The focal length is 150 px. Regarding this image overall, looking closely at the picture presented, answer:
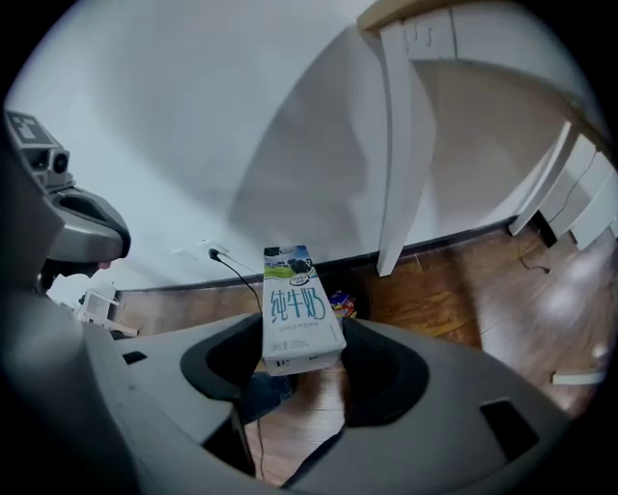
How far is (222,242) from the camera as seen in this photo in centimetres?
46.5

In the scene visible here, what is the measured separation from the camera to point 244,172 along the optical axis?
0.889 ft

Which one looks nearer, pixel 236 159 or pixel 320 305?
pixel 320 305

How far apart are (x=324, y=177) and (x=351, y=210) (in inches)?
4.90

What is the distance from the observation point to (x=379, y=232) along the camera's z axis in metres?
0.459

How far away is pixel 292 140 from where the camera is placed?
0.743 feet

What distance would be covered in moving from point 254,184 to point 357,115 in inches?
9.53

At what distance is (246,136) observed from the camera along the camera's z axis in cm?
21.2

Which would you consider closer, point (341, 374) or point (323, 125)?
point (323, 125)

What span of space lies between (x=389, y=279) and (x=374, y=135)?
0.566m

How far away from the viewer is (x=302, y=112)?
18.7cm

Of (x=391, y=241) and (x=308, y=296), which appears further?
(x=391, y=241)

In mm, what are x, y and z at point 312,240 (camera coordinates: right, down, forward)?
(18, -20, 479)

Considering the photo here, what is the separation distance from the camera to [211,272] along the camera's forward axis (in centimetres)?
67.1

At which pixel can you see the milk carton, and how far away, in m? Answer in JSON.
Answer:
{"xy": [295, 308], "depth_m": 0.098}

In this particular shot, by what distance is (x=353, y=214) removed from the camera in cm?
38.5

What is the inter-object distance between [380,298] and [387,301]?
0.104 feet

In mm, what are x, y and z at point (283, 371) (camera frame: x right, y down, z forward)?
(-15, 82, 78)
